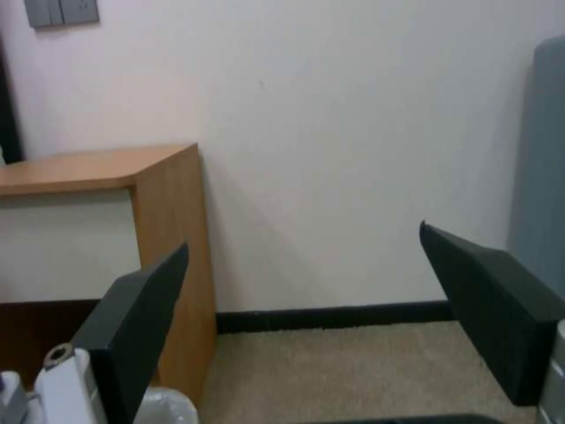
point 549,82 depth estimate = 60.7 cm
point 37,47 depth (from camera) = 70.8 cm
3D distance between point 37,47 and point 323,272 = 85.8 cm
